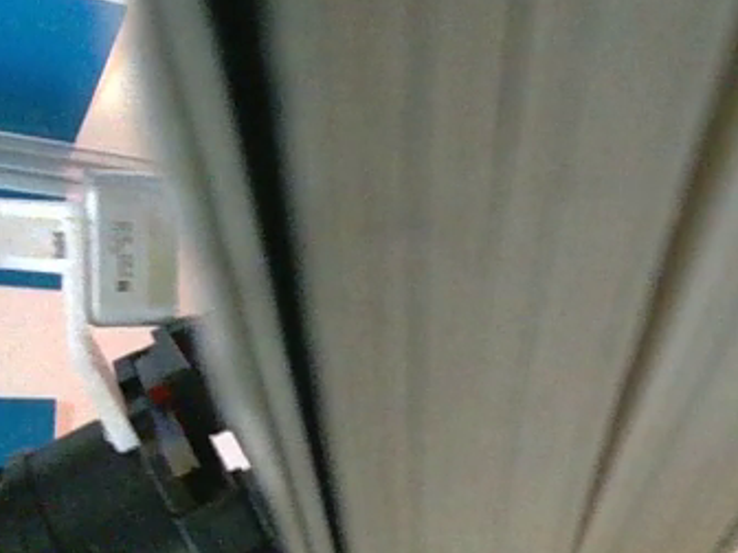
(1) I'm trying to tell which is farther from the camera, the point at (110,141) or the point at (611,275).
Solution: point at (110,141)
